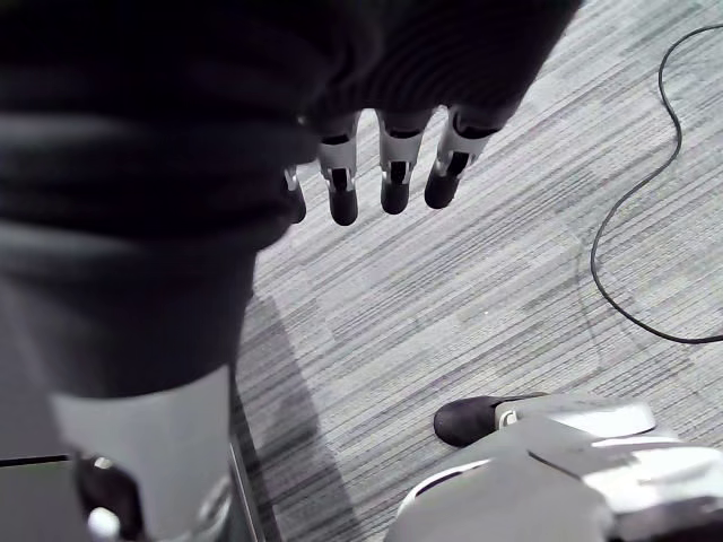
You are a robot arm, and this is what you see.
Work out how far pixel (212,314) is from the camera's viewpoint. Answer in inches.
2.2 inches.
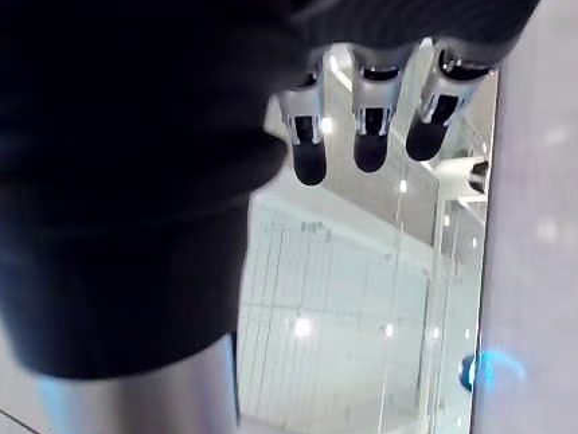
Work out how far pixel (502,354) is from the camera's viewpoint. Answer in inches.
17.4 inches.
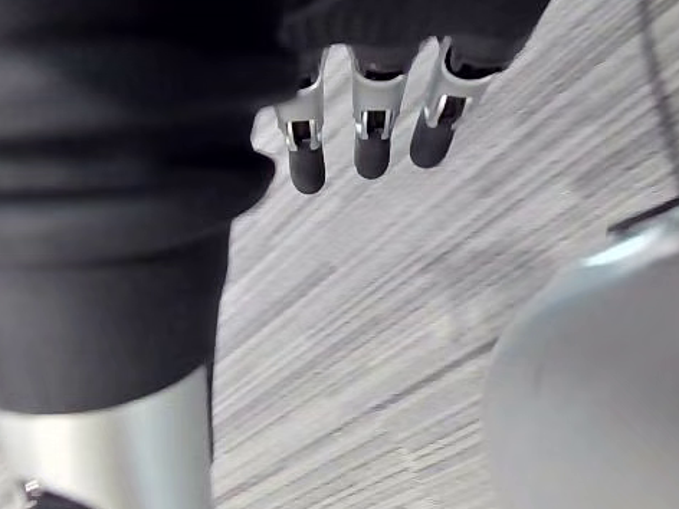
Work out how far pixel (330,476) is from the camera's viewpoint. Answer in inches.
25.5 inches.
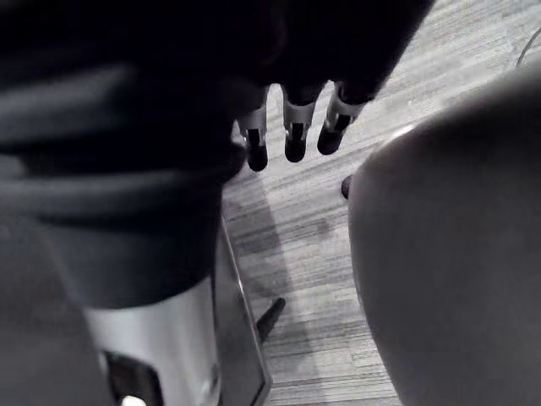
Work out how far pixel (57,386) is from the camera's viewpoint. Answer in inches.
6.5 inches.
